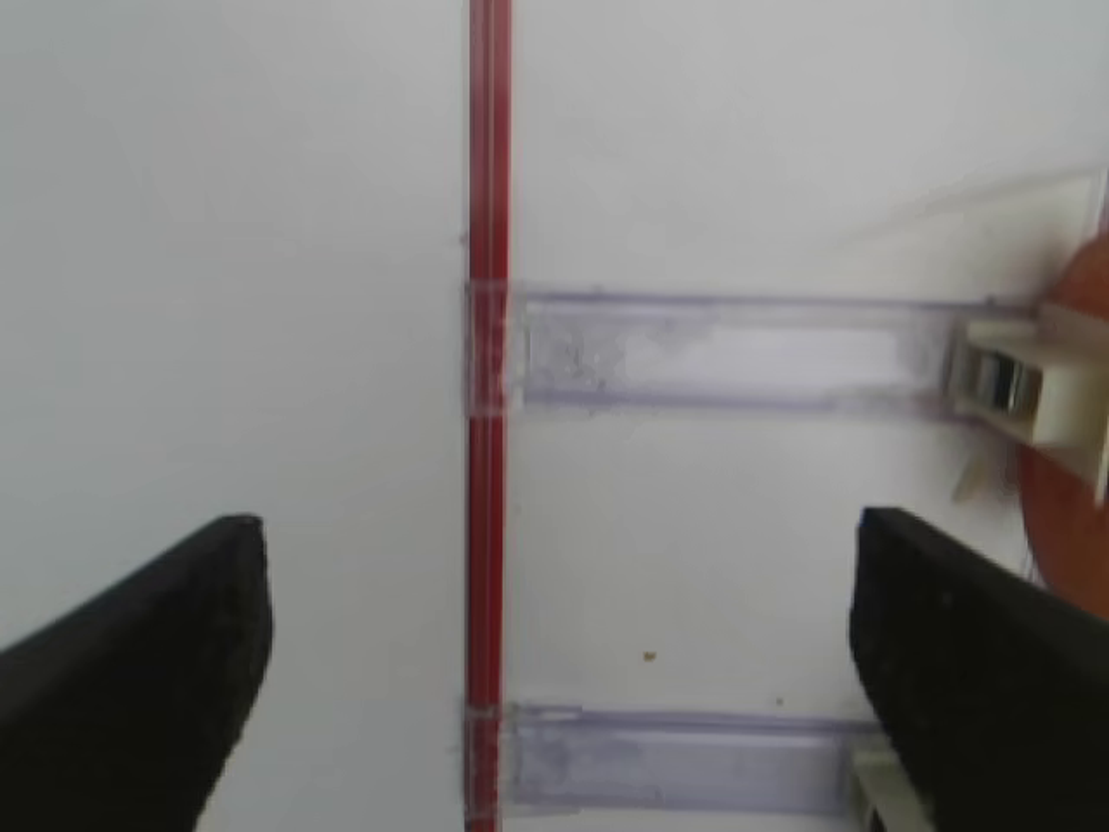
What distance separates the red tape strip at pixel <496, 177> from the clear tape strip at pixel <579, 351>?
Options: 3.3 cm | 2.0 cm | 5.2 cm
5.2 cm

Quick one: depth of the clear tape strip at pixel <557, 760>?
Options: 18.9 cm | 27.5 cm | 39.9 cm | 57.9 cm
27.5 cm

